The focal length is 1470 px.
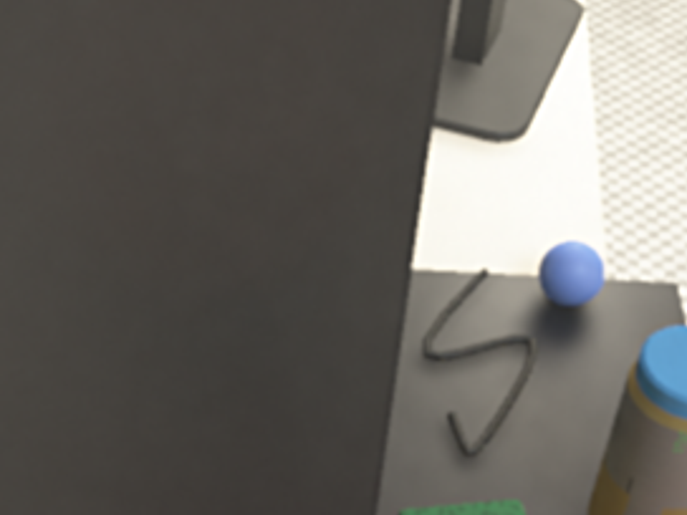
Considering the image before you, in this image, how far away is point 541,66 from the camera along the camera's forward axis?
118.4 centimetres

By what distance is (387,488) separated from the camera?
0.85m

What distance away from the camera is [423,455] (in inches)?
34.46

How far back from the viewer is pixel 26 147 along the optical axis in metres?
0.40

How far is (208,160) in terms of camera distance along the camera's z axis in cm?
41.5

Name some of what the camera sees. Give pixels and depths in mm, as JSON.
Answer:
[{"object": "jar", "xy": [670, 443], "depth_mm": 757}, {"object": "ball", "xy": [572, 273], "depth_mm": 957}]
